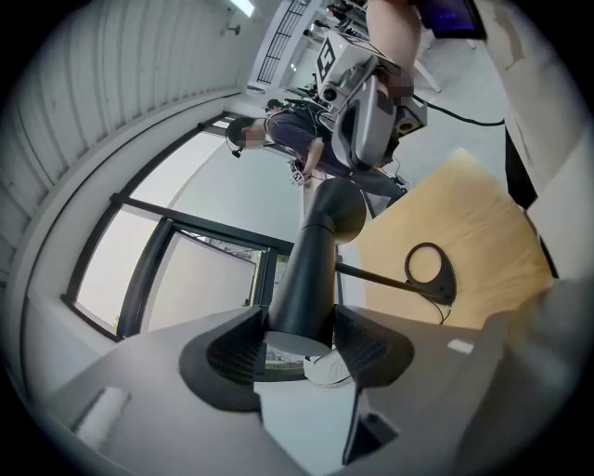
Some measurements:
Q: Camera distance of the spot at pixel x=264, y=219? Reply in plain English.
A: The camera is 1.30 m from the spot at pixel x=264, y=219.
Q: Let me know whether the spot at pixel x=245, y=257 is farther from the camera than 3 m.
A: Nope.
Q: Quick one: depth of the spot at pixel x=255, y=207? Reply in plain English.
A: 1.32 m.
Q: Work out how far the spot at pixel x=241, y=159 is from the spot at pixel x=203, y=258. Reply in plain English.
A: About 1.35 m.
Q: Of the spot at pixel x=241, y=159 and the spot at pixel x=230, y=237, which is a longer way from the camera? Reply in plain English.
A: The spot at pixel x=241, y=159 is the more distant one.
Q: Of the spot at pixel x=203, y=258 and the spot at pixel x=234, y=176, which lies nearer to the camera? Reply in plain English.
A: The spot at pixel x=203, y=258.
